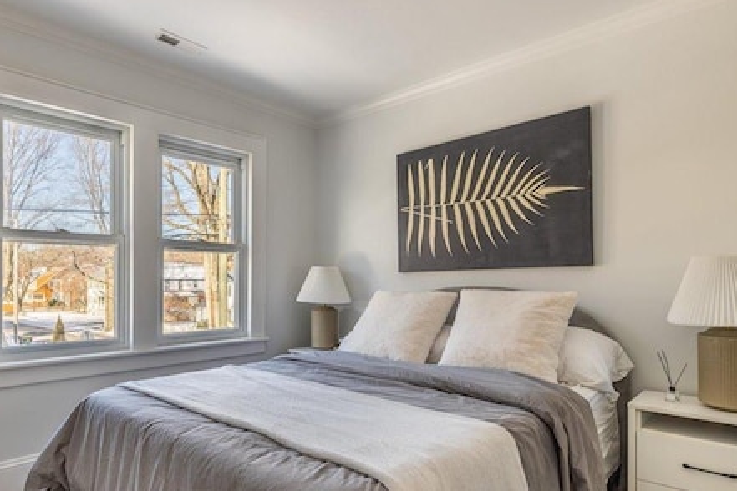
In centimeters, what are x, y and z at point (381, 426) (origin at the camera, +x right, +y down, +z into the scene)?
(4, 58, 150)

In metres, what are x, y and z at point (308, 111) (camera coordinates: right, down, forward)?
(-0.53, -1.13, 3.95)

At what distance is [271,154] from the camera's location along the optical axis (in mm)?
3770

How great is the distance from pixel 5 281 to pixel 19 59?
1212 millimetres

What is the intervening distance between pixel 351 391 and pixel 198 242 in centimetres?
186

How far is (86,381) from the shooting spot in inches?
102

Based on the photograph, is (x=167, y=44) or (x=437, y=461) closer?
(x=437, y=461)

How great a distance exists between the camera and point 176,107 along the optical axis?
310 cm

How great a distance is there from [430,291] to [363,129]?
1.51 m

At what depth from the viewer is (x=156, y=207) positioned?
2960 mm

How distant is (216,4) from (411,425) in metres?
2.20

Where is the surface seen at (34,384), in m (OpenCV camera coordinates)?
(-1.84, 0.77, 2.35)

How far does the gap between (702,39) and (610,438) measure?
197 cm

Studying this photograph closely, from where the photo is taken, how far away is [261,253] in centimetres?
363

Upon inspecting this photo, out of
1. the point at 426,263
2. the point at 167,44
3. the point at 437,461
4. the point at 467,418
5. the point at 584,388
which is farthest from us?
the point at 426,263

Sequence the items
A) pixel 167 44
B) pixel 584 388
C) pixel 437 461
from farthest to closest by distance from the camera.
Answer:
pixel 167 44, pixel 584 388, pixel 437 461

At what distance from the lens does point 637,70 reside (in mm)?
2682

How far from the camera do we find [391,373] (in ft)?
7.15

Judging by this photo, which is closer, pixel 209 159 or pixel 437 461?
pixel 437 461

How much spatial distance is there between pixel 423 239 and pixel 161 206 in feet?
6.04

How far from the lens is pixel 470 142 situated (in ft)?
10.6

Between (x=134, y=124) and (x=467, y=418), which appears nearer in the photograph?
(x=467, y=418)

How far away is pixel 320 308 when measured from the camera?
3560mm
